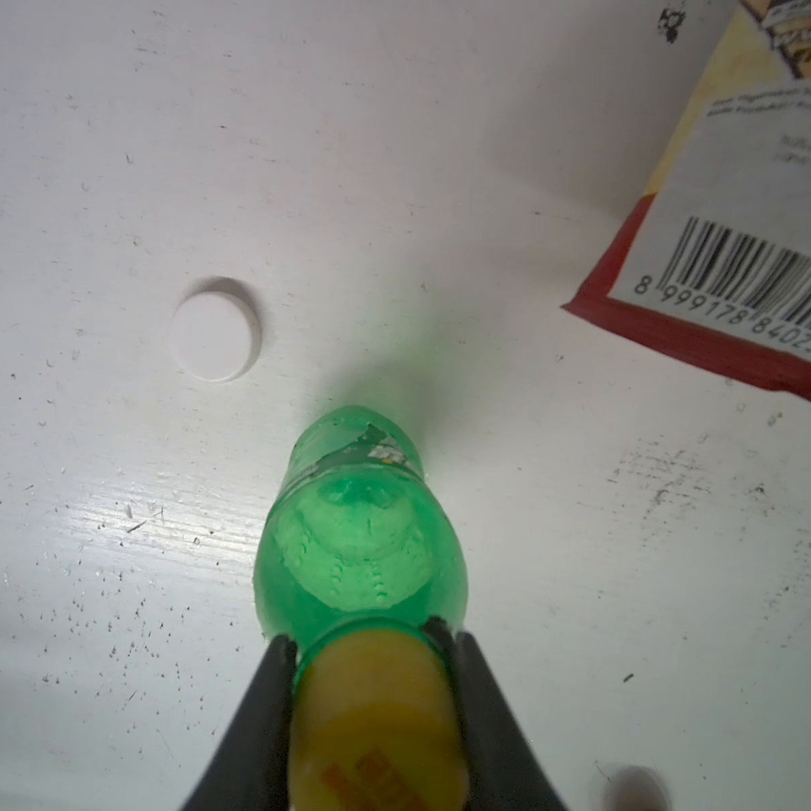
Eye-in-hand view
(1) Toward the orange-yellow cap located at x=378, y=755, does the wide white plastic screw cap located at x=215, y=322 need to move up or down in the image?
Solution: Down.
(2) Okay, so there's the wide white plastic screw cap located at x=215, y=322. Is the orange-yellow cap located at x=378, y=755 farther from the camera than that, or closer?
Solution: Closer.
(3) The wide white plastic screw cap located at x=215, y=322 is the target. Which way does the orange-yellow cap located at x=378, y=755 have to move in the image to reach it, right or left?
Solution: Left.
